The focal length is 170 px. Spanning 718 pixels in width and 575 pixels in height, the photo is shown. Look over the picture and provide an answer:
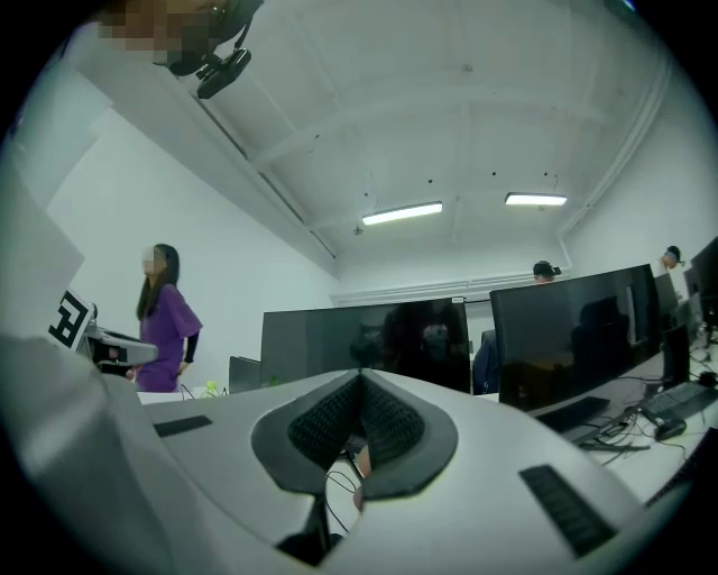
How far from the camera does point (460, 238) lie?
324.3 cm

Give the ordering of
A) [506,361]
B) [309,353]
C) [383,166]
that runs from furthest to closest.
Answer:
[383,166], [309,353], [506,361]

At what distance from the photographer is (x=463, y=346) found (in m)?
0.28

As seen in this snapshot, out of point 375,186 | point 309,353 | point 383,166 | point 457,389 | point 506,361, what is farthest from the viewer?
point 375,186

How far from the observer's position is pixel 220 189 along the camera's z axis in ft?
4.97

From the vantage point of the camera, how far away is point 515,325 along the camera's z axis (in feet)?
0.80

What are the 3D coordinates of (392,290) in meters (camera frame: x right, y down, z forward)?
(0.585, 0.091, 3.200)

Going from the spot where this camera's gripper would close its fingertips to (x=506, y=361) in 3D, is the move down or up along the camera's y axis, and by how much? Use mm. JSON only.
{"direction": "down", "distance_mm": 84}

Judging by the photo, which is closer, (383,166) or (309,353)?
(309,353)

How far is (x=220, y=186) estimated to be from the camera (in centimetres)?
151.1

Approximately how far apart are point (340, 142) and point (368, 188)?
86.6cm

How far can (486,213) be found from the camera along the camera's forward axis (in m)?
2.67

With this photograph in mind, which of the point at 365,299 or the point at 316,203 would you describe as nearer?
the point at 316,203

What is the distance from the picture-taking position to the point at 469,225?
3.00 meters

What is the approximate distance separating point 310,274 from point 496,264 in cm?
361.5

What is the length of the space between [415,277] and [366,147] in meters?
2.48

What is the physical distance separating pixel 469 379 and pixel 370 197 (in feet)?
9.84

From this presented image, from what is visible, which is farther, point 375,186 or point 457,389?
point 375,186

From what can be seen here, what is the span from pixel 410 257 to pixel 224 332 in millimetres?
3391

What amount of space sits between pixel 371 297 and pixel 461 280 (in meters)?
1.74

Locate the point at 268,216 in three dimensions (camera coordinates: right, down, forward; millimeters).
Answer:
(-1433, -1071, 2313)

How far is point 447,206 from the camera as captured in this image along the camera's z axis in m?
2.70

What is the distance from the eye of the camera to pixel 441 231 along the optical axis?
328.9cm

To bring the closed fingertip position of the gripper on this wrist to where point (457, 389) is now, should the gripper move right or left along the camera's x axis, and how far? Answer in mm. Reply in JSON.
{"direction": "right", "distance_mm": 189}

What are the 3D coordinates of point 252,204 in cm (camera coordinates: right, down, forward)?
(-153.7, -114.2, 202.2)

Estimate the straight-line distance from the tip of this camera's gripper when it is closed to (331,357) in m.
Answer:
0.32

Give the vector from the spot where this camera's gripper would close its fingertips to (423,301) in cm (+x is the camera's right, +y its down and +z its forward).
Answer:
(13.7, -2.0, 23.5)
